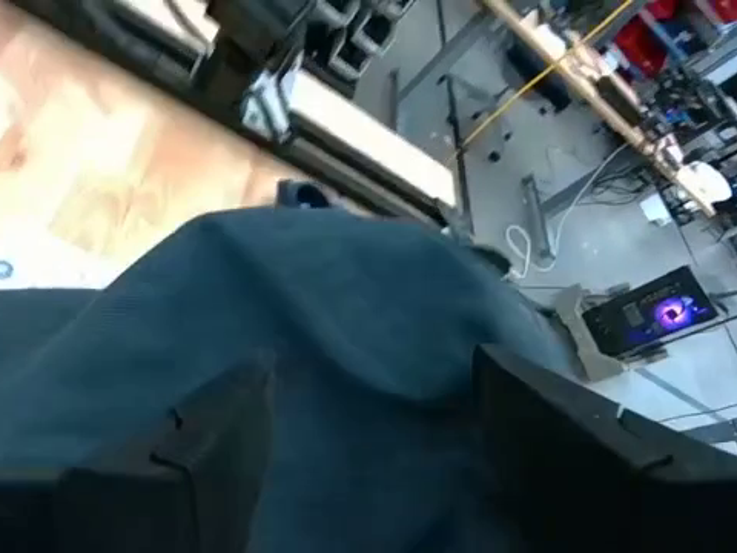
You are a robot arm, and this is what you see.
### How far is pixel (263, 195) from me, looking through this camera? Measure in millimetres. Digits only.
509

### Is the camera closer to pixel (625, 323) than to pixel (458, 145)?
Yes.

### Compute the norm of the vector from pixel (561, 155) to pixel (251, 45). Measure in millimetres. Digits only.
3773

### Which one is closer to the lens, pixel (539, 463) or pixel (561, 155), in this image?
pixel (539, 463)

### Please identify which of pixel (218, 444) and pixel (251, 45) is nearest the camera.
pixel (218, 444)

